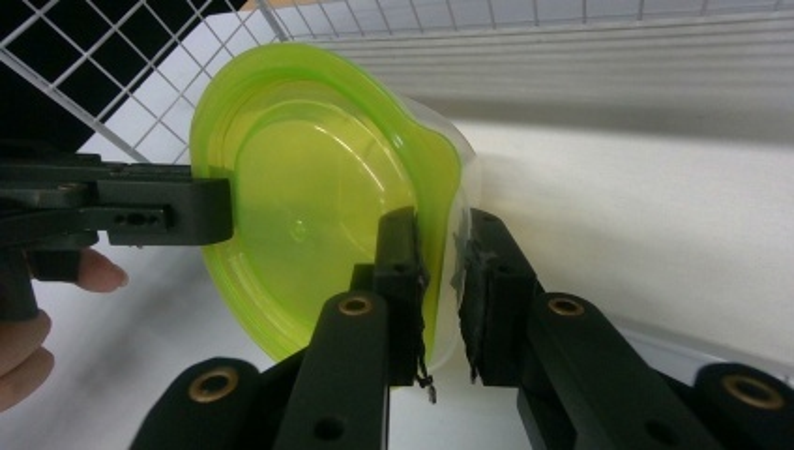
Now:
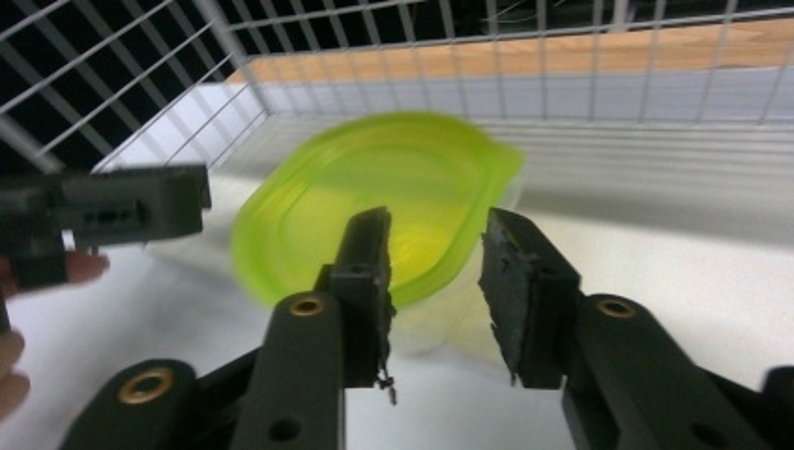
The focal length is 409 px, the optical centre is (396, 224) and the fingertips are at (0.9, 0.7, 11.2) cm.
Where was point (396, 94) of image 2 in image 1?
[416, 8]
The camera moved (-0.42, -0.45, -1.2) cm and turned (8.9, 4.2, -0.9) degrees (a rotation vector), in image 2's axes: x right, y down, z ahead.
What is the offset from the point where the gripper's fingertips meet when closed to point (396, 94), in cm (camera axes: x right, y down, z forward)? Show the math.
Same point in image 1: (416, 8)
Lens distortion: small, but there's too little parallax to triangulate reliably
Depth by eye: about 31.5 cm
Right of the camera = (x - centre x) * depth / focal length = (396 - 396) * 31.5 / 409 = 0.0 cm
Down from the camera = (y - centre y) * depth / focal length = (94 - 224) * 31.5 / 409 = -10.0 cm
Offset = (right, down, depth) - fingertips = (0.0, -10.0, 31.5) - (0.9, 0.7, 11.2) = (-0.9, -10.7, 20.3) cm
Would closing now pinch that exact spot? no
